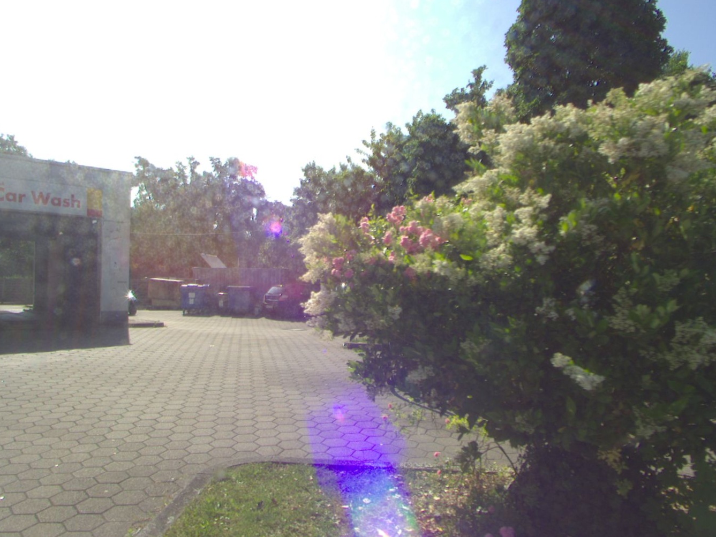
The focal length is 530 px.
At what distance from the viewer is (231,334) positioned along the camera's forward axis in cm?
1256

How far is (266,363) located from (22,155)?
10.4m

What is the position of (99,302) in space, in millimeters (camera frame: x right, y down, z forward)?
(-7722, 976, 14961)

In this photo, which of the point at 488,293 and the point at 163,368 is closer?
the point at 488,293

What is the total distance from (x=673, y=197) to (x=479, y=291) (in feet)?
2.73

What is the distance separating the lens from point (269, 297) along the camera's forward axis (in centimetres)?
2281

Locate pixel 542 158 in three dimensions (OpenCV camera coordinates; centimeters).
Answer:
(81, -47, 246)

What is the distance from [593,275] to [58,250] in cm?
2398

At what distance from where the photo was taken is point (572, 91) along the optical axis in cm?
244

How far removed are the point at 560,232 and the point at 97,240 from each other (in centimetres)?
1784

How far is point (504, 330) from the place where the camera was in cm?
229

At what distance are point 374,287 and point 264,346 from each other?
26.6 ft

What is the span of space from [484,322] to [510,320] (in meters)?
0.11

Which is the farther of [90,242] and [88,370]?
[90,242]

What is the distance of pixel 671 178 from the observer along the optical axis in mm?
2215

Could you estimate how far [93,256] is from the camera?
1741cm

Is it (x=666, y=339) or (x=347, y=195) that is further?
(x=347, y=195)

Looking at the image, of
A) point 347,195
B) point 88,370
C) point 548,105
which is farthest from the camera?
point 347,195

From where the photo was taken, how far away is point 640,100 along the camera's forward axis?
2.42m

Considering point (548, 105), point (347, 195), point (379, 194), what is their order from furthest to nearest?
1. point (347, 195)
2. point (379, 194)
3. point (548, 105)

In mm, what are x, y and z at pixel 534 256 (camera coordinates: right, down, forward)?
(732, -46, 2314)

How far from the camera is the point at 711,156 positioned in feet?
7.27

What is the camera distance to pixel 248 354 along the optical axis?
9227mm
